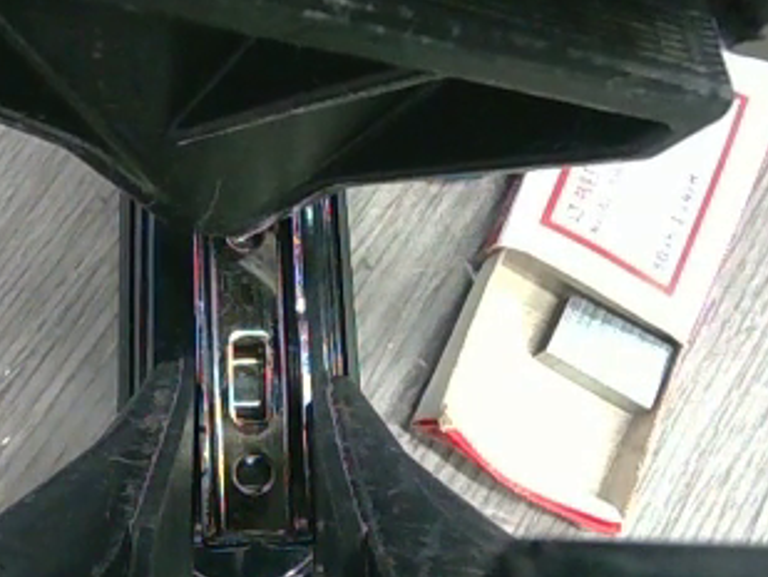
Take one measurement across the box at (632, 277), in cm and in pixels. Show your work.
Physical size ≈ 3.7 cm
Endpoints: (500, 227), (705, 305)
Size in the image = sqrt((705 - 500)^2 + (305 - 227)^2) = 219 px
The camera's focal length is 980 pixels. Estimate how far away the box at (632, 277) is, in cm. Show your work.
Depth = focal length * physical size / size in the image = 980 * 3.7 / 219 = 16.6 cm
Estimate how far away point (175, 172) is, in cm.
11.2
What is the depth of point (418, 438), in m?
0.17
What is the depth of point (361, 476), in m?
0.10
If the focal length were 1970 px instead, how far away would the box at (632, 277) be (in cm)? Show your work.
Depth = focal length * physical size / size in the image = 1970 * 3.7 / 219 = 33.3 cm
